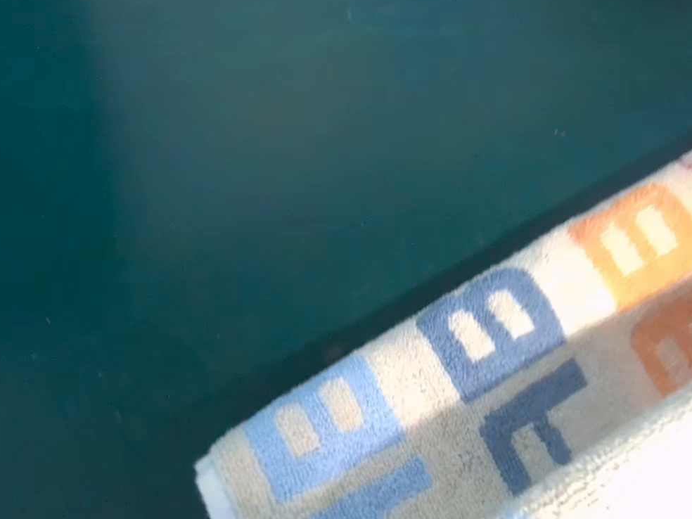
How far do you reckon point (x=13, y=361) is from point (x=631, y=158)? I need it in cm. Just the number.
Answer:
23.8
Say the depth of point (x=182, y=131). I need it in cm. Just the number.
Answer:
19.1
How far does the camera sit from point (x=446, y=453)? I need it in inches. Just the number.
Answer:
5.5
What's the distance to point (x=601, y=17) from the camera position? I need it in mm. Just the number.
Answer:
208
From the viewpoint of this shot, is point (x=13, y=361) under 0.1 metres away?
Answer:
no
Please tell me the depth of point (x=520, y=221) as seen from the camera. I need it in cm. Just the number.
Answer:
18.2
